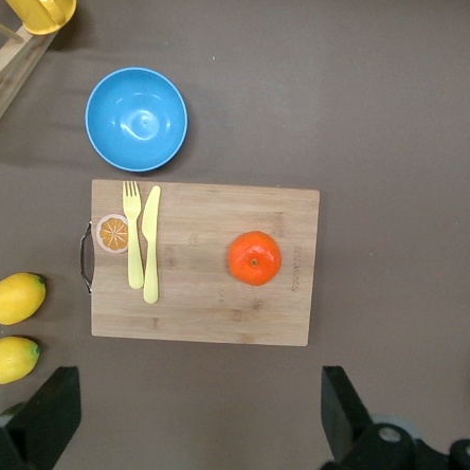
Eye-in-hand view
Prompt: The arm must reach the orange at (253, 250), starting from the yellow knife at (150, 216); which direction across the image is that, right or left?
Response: right

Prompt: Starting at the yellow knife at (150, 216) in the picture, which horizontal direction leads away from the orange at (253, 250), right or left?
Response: left

